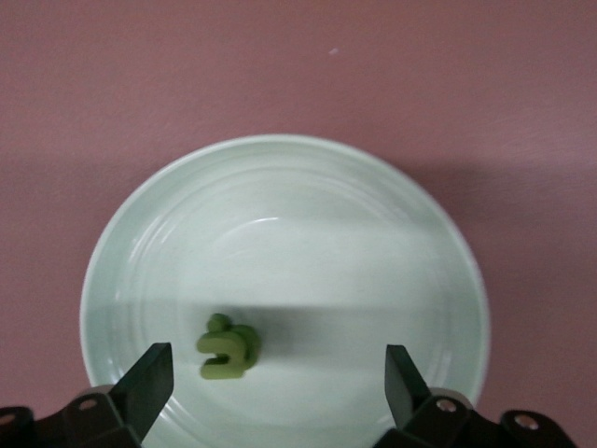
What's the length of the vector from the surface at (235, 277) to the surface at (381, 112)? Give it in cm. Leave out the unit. 11.5
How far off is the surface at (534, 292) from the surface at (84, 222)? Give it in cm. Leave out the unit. 24.8
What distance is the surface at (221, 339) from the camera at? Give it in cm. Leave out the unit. 18.1
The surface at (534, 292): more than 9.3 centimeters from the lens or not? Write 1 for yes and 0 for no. 1
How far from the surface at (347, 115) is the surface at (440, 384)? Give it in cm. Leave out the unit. 14.7
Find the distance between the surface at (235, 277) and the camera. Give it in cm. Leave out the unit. 19.6
